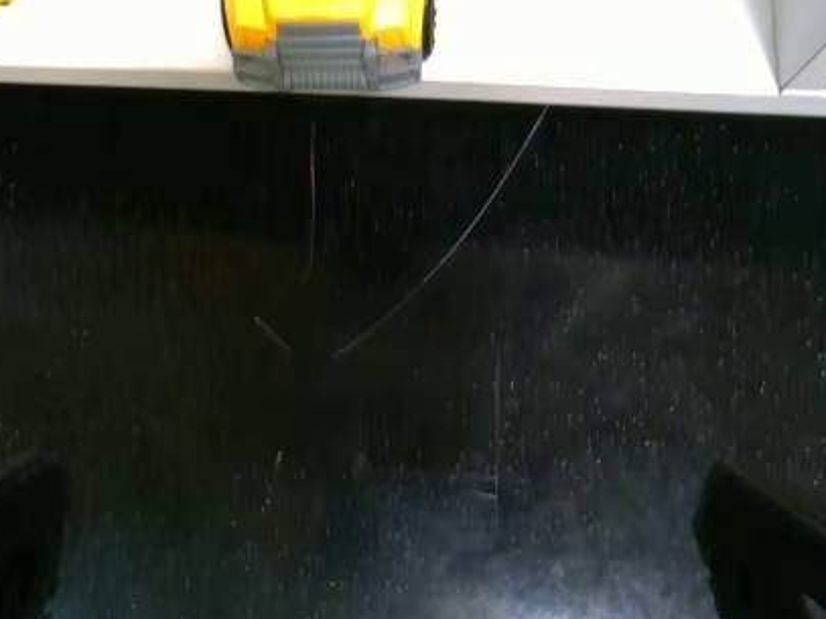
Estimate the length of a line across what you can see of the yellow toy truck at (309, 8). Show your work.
Actual size ≈ 5.7 cm
Endpoints: (224, 8), (431, 8)
Apparent size = 431 − 224 = 207 px
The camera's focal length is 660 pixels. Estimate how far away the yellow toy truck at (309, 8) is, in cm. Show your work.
Distance from the camera = focal length × actual size ÷ apparent size = 660 × 5.7 ÷ 207 = 18.2 cm
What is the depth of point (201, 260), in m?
0.301
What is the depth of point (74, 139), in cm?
32.3
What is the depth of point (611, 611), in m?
0.249
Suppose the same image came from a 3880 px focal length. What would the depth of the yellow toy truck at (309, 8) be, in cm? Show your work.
Distance from the camera = focal length × actual size ÷ apparent size = 3880 × 5.7 ÷ 207 = 106.8 cm
